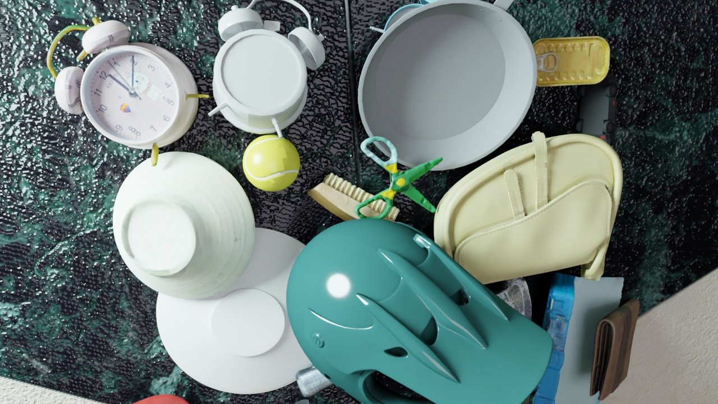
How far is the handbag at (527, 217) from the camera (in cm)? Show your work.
Edges: (436, 207), (618, 207)
Physical size: about 21.9 cm
Apparent size = 618 - 436 = 182 px
Focal length: about 510 px
Depth = focal length * physical size / apparent size = 510 * 21.9 / 182 = 61.4 cm
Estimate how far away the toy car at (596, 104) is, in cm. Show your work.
Edges: (610, 72), (604, 140)
Physical size: about 8.6 cm
Apparent size = sqrt((610 - 604)^2 + (140 - 72)^2) = 68 px
Depth = focal length * physical size / apparent size = 510 * 8.6 / 68 = 64.5 cm
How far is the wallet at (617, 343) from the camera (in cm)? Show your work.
Edges: (619, 306), (602, 399)
Physical size: about 13.1 cm
Apparent size = sqrt((619 - 602)^2 + (399 - 306)^2) = 95 px
Depth = focal length * physical size / apparent size = 510 * 13.1 / 95 = 70.3 cm
